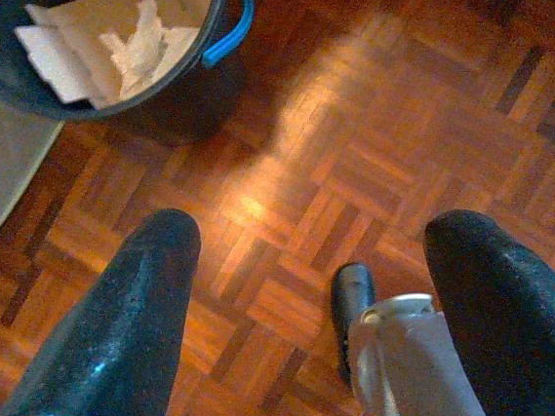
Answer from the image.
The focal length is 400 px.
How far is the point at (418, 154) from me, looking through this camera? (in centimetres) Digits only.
63.4

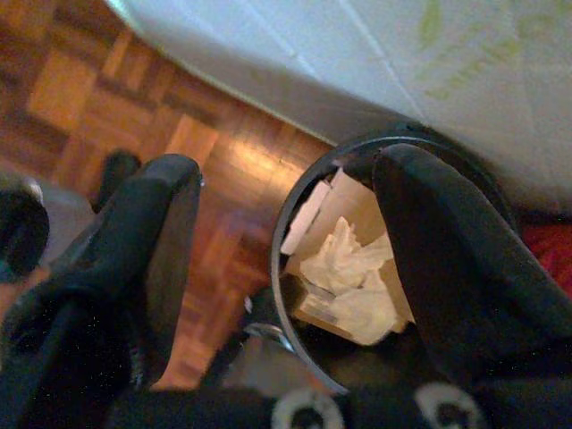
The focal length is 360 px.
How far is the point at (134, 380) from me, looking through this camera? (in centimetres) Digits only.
6.4

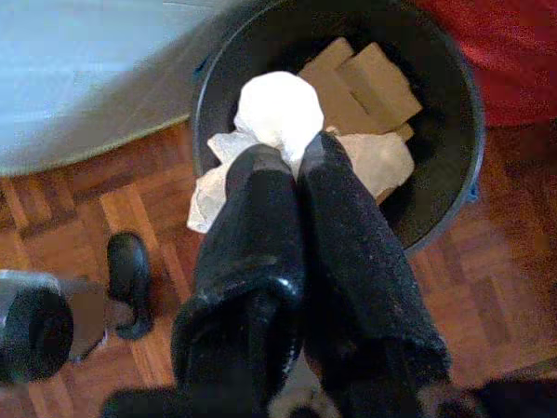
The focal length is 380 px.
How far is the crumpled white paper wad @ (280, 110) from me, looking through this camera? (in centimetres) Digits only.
8.8

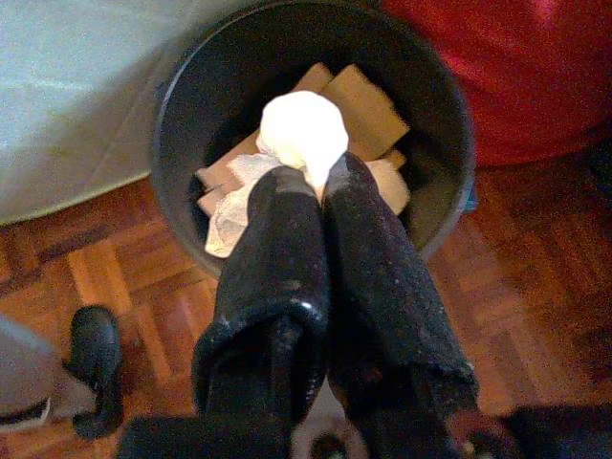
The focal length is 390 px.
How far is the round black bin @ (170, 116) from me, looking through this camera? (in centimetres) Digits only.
36.3

